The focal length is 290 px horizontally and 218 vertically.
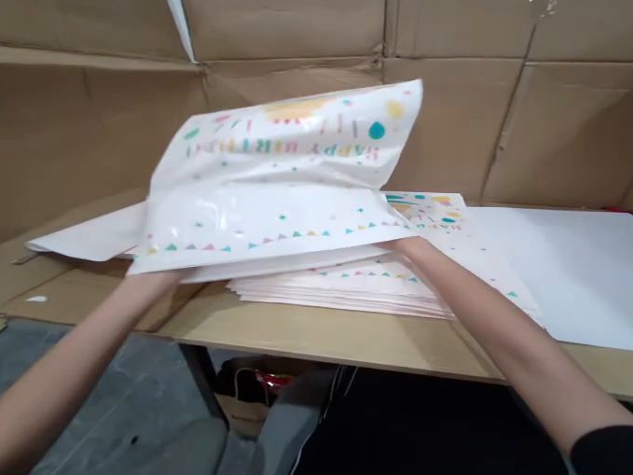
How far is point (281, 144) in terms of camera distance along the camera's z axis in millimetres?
428

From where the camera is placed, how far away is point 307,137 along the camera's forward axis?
16.72 inches

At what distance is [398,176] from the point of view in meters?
0.797

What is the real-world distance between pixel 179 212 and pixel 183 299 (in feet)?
0.544

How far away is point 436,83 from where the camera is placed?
22.65 inches

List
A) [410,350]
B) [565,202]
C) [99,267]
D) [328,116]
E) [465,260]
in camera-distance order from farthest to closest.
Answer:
[565,202], [99,267], [465,260], [328,116], [410,350]

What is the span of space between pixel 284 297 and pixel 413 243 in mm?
204

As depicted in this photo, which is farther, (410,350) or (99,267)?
(99,267)

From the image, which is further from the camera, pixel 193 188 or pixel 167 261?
pixel 193 188

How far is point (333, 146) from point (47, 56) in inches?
20.17

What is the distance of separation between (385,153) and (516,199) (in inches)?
20.26

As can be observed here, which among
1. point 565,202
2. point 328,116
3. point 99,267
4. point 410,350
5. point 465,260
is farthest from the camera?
point 565,202

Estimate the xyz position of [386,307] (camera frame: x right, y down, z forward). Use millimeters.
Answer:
(94, 120, 399)

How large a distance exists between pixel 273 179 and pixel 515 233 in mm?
495

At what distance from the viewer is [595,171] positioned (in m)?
0.616

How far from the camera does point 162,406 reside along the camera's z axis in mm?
1080

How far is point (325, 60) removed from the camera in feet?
1.959

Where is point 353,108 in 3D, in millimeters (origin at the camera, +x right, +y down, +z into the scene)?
(55, -261, 409)

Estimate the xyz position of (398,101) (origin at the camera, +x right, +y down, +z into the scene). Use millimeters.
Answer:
(125, -276, 399)

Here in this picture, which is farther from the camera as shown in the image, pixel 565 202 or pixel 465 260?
pixel 565 202

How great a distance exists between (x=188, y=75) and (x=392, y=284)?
736 millimetres

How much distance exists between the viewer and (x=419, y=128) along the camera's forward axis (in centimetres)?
67.2

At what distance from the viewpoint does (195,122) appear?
0.491 m
